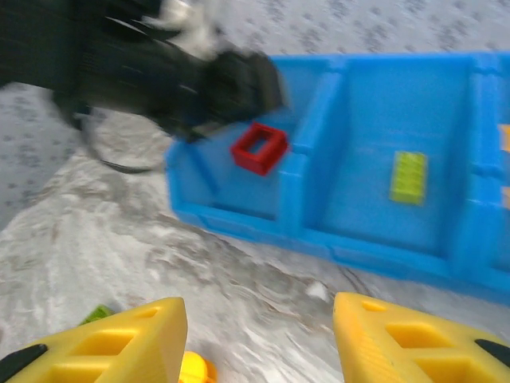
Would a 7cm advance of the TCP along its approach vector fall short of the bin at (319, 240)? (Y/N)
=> Y.
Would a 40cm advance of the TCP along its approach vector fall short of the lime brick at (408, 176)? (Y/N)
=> N.
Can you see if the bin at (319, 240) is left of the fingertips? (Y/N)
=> N.
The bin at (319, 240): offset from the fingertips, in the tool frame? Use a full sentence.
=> The TCP reaches the bin at (319, 240) after a tool-frame translation of 6.0cm right, 9.9cm down and 18.2cm forward.
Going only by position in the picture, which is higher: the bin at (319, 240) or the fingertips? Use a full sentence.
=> In the picture, the bin at (319, 240) appears higher than the fingertips.
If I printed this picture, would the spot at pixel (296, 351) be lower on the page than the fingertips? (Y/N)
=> Y.
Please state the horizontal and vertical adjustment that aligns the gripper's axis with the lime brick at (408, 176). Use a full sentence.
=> To center the lime brick at (408, 176) on the tool axis, the gripper moves 17.7cm right and 6.5cm down.
